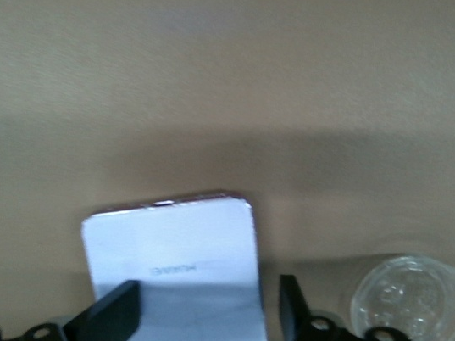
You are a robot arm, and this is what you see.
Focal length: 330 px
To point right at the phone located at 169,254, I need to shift 1.7 cm to the left and 2.4 cm up.
